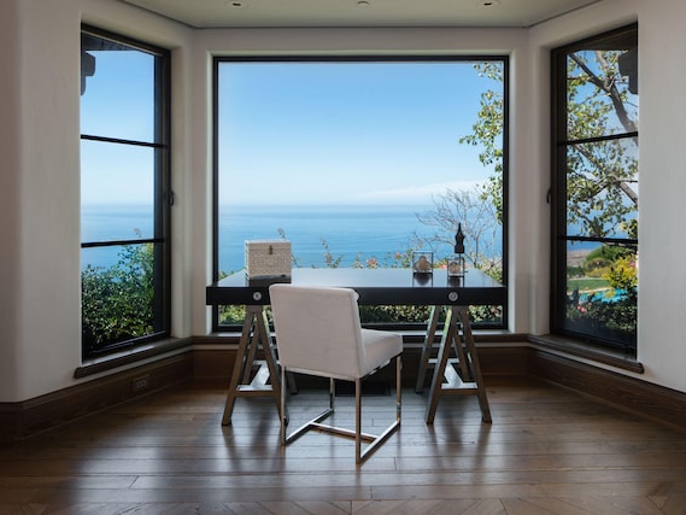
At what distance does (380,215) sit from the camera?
4.49 meters

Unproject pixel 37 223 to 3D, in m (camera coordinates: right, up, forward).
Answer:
(-1.61, 0.18, 3.21)

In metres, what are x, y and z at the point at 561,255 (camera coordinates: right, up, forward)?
(1.53, 0.02, 4.17)

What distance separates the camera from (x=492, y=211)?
4.43 meters

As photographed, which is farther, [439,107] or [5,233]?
[439,107]

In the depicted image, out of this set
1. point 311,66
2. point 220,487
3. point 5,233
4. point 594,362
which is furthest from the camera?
point 311,66

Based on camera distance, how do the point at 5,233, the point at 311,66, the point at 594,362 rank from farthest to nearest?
1. the point at 311,66
2. the point at 594,362
3. the point at 5,233

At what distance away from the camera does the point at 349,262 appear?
450cm

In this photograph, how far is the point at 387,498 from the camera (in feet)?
8.14

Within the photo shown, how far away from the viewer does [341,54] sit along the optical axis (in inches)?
171

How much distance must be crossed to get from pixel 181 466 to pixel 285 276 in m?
1.20

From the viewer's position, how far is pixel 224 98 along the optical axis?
14.5ft

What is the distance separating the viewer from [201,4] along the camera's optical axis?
3.72m

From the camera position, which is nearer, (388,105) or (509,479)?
(509,479)

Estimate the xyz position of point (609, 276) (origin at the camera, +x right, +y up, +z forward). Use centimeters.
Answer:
(172, -12, 382)

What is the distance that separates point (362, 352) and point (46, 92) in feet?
7.16

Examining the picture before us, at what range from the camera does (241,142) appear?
4.47 metres

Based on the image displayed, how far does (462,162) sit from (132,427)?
2.87 meters

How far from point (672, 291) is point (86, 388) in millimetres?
3367

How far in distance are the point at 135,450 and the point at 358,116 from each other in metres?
2.77

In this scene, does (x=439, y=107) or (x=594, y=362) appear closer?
(x=594, y=362)

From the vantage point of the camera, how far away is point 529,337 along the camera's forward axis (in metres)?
4.25

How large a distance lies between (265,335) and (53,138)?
5.19 feet
